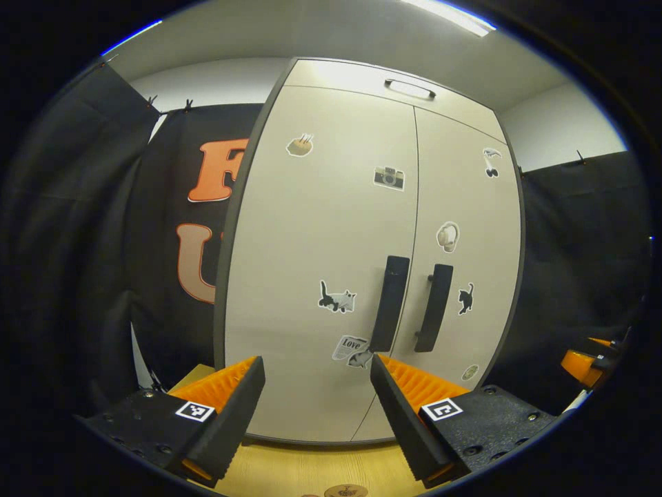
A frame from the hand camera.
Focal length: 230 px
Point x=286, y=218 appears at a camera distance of 27.8 cm.
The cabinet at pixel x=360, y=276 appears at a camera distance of 28.5 cm.
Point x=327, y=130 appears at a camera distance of 29.3 cm.
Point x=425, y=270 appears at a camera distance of 29.3 cm.
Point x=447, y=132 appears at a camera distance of 32.1 cm.
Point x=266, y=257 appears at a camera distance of 27.2 cm.
